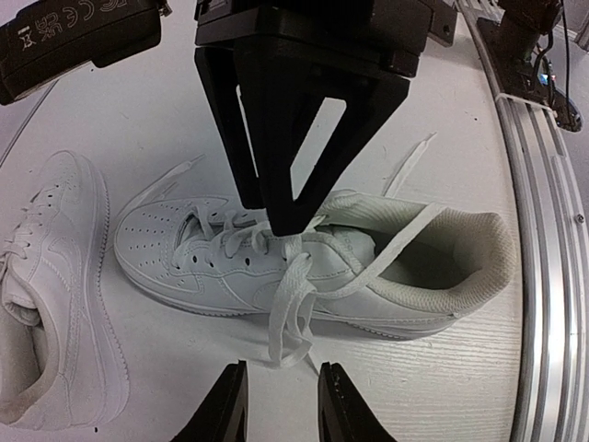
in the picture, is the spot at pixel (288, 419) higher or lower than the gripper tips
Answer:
lower
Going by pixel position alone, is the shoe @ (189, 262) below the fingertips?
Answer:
no
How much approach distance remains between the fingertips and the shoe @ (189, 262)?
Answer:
3.7 inches
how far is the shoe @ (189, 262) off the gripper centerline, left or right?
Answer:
left by 2.4 inches
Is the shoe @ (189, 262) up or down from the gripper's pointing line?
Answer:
down
